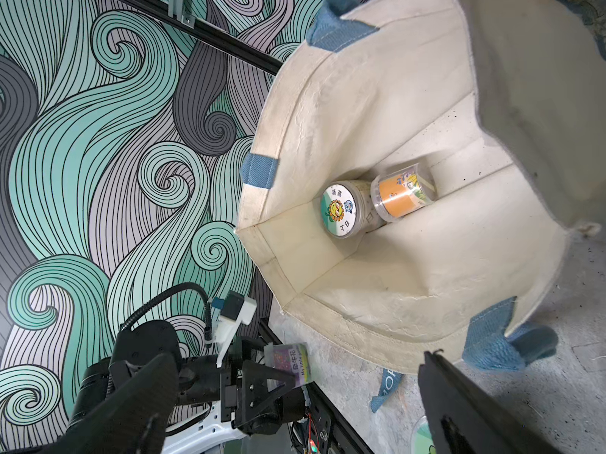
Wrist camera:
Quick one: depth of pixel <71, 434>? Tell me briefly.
From the viewpoint of this photo, pixel <71, 434> is 5.8 cm away.
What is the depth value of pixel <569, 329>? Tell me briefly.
In camera coordinates, pixel <569, 329> has a depth of 23.5 cm.
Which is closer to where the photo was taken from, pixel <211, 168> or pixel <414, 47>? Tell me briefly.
Out of pixel <211, 168> and pixel <414, 47>, closest to the camera is pixel <414, 47>.
